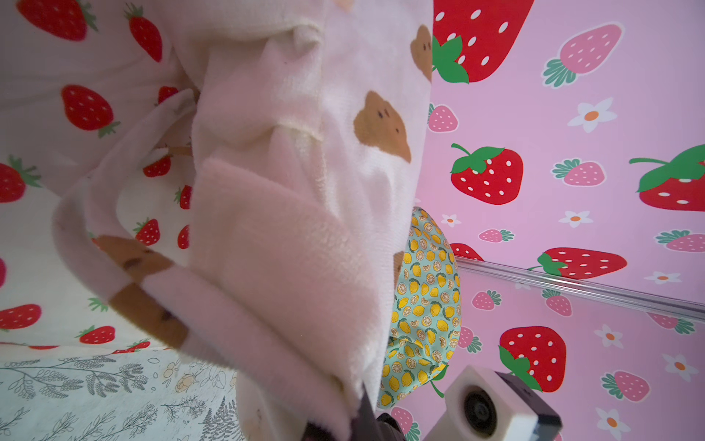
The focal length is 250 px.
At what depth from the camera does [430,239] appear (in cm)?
45.8

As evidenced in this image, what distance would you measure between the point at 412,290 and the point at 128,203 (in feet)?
1.288

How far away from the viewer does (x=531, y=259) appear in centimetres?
79.5

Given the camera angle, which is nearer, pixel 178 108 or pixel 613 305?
pixel 178 108

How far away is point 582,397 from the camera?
2.154 feet

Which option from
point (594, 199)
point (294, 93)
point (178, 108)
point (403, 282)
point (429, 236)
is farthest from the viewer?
point (594, 199)

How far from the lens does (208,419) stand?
28.8 cm

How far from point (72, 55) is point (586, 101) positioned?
2.142ft

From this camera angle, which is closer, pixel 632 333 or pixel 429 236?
pixel 429 236

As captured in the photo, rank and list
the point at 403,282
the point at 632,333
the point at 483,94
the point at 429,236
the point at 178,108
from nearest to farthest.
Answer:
the point at 178,108, the point at 403,282, the point at 429,236, the point at 483,94, the point at 632,333

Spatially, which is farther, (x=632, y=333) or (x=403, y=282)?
(x=632, y=333)

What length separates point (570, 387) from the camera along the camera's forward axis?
673 millimetres

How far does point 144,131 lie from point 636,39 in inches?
24.25

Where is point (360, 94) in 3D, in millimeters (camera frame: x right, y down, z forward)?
(8, -63, 125)

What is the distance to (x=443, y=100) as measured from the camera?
0.538 meters

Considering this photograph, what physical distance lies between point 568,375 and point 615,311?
0.812 ft

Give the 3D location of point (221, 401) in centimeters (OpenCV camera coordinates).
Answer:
(-15.1, 19.8, 30.1)

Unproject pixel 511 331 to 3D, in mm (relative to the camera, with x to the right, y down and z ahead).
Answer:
(531, 304, 781)

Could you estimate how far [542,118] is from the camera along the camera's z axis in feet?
1.591

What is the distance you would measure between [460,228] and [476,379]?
2.519ft

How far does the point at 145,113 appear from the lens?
13.3cm

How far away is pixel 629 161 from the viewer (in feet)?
1.571

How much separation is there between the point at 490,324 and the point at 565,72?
0.675 m
